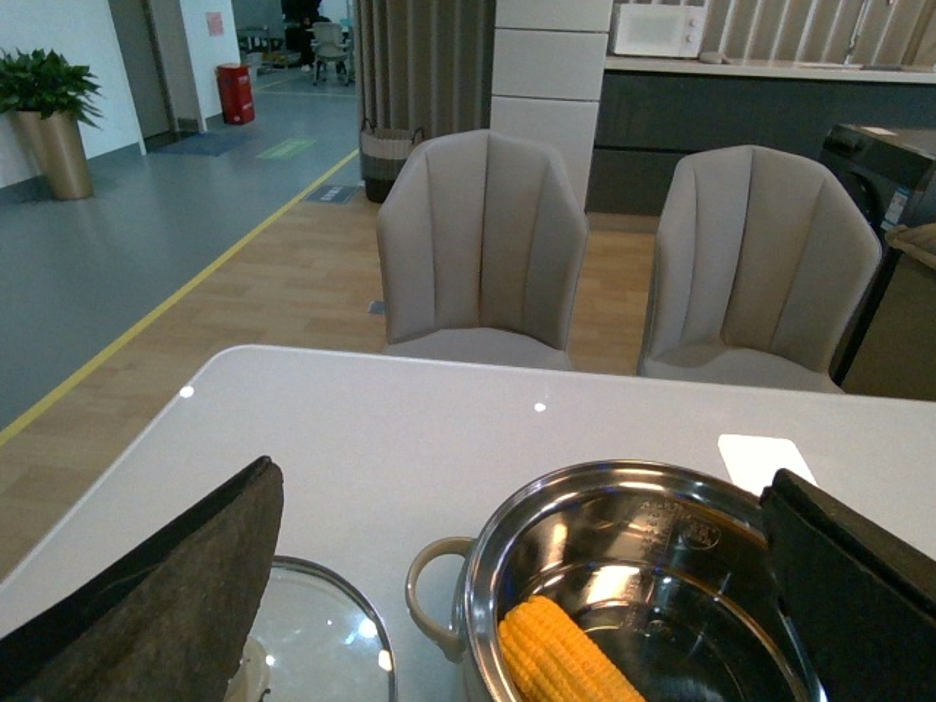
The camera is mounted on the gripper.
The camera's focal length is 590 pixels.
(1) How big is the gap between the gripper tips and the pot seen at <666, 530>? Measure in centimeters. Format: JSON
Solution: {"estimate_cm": 34.9}
